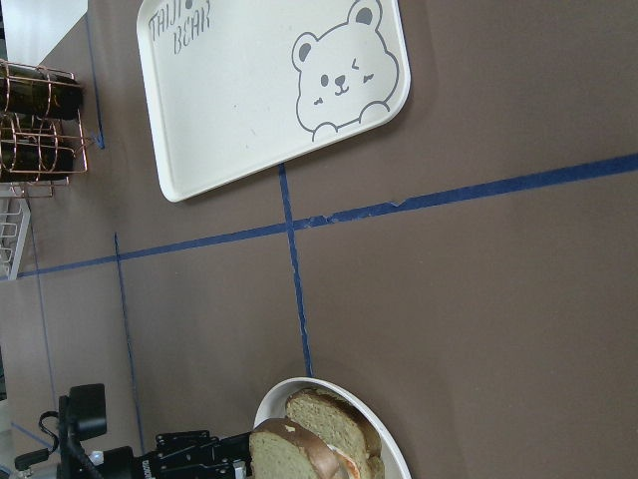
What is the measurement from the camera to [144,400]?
0.721m

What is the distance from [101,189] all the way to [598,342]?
28.74 inches

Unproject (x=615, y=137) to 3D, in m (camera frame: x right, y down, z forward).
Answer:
(0.177, -0.061, 0.276)

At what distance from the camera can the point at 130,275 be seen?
2.351ft

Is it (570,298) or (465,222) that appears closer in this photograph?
(570,298)

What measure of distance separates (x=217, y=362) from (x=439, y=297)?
32.6 centimetres

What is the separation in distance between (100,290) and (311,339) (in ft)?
1.649

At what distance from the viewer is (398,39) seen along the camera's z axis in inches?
14.44

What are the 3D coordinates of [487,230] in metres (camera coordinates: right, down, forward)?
(0.121, -0.006, 0.333)

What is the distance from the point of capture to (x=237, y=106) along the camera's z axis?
1.660ft

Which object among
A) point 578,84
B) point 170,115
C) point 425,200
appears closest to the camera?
point 578,84

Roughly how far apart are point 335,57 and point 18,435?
1.356 metres

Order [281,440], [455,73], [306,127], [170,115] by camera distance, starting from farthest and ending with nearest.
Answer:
[170,115]
[306,127]
[281,440]
[455,73]

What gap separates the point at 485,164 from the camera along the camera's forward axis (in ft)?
1.083

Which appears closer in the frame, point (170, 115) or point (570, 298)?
point (570, 298)

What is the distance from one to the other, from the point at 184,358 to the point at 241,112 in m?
0.342

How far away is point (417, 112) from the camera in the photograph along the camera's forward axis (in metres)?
0.363

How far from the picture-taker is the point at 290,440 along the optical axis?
391 millimetres

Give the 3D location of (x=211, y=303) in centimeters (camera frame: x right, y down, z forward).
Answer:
(-13.5, 8.2, 57.5)

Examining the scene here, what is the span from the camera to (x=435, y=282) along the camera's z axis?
0.365 metres

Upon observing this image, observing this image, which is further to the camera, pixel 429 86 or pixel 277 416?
pixel 277 416

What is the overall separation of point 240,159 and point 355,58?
6.96 inches

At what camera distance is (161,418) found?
688mm
